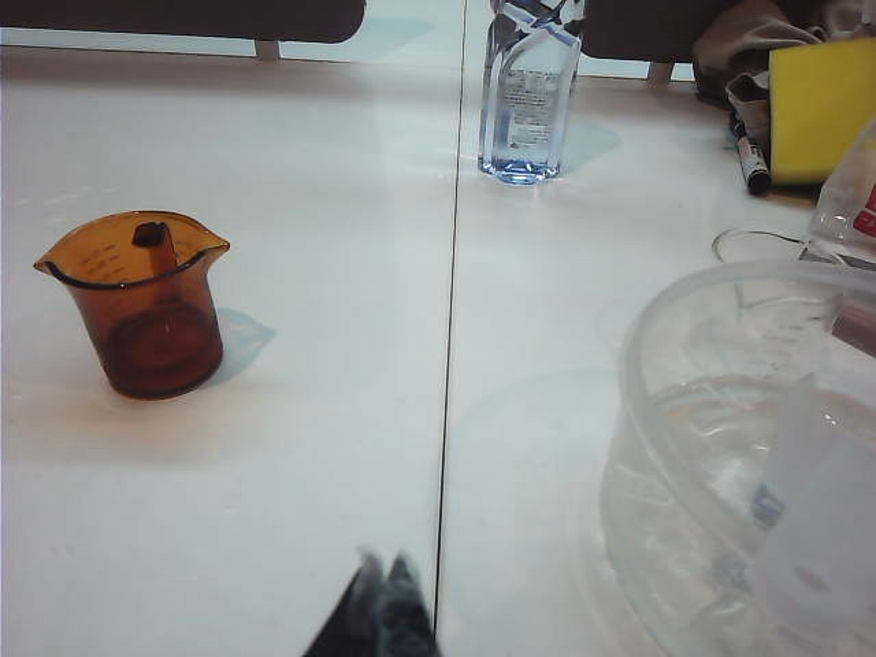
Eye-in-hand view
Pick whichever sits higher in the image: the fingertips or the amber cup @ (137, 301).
the amber cup @ (137, 301)
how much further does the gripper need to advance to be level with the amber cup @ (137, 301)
5.6 inches
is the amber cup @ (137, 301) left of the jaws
yes
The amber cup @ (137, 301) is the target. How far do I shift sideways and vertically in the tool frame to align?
left: 4.4 inches and down: 1.4 inches
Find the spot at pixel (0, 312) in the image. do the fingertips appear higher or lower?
lower
